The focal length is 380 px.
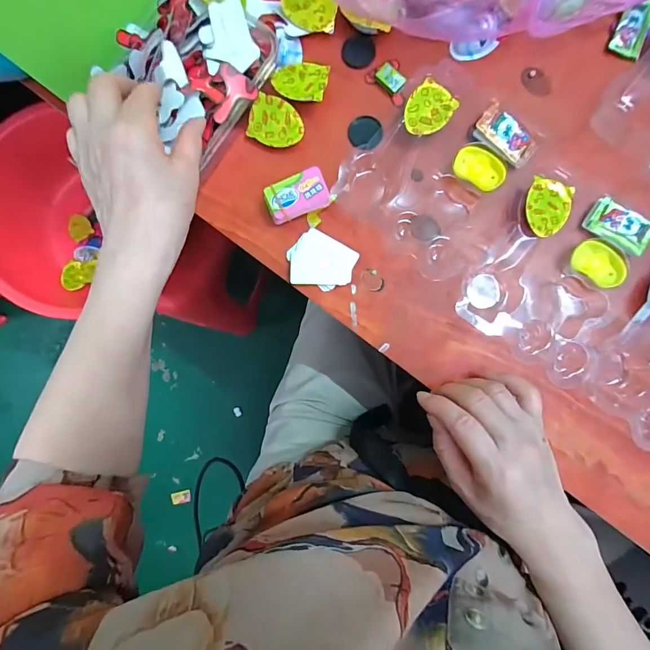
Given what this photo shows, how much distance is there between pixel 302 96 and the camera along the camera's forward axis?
13.44 inches

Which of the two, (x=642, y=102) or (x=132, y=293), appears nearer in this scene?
(x=132, y=293)

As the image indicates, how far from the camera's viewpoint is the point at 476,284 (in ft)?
1.144

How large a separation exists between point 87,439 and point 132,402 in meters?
0.039

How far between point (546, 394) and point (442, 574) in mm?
193

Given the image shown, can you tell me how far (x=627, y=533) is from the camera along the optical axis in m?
0.342

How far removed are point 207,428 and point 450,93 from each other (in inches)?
38.96

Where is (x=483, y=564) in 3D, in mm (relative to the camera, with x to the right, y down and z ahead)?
(118, 178, 279)

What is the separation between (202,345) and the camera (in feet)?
3.489

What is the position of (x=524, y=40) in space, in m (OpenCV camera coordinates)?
(0.188, -0.268, 0.354)

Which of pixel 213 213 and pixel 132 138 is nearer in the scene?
pixel 132 138

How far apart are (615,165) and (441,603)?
0.387 meters

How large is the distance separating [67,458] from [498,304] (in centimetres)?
35.9

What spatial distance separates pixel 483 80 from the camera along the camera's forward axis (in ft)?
1.145

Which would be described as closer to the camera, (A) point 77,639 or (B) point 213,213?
(A) point 77,639

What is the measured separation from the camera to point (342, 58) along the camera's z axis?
35.8 cm

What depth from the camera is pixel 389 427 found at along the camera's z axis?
0.496 metres

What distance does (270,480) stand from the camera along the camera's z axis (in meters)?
0.388

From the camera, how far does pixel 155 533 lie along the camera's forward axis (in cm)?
101.3

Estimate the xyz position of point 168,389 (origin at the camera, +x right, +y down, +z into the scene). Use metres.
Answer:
(-0.430, 0.177, 1.031)

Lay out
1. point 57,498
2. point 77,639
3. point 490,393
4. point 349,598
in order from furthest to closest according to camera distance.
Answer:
point 490,393
point 57,498
point 349,598
point 77,639

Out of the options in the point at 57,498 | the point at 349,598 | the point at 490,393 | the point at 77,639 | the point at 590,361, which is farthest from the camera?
the point at 590,361

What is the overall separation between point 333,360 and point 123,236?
315mm
